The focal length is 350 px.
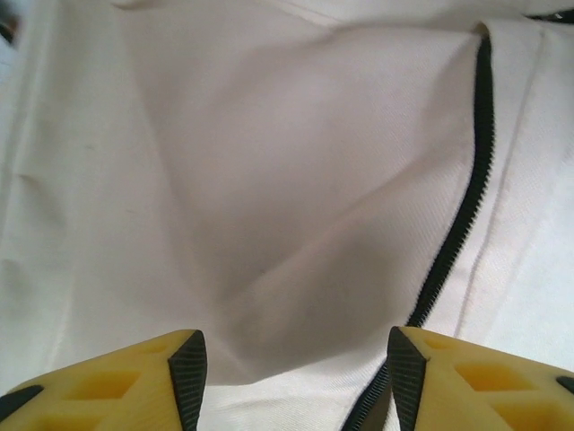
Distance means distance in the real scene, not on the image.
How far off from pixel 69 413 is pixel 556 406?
8.1 centimetres

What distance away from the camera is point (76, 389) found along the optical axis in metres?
0.06

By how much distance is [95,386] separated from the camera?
6.8cm

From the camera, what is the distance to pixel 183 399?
0.256ft

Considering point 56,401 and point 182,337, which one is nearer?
point 56,401

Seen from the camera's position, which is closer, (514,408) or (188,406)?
(514,408)

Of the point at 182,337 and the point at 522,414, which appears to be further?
the point at 182,337

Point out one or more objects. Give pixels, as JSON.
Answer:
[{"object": "beige cloth", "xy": [269, 180]}]

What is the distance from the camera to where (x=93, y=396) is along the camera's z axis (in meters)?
0.07

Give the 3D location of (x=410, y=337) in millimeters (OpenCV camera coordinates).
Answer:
(28, 28, 81)

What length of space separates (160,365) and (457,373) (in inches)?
2.34

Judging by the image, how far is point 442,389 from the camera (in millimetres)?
63

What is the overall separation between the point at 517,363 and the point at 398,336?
0.083 feet

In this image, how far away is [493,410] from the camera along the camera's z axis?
0.06m

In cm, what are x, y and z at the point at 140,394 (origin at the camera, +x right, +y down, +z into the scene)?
(-2.7, 3.2, 6.1)

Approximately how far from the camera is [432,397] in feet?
0.22

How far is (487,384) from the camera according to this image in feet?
0.23
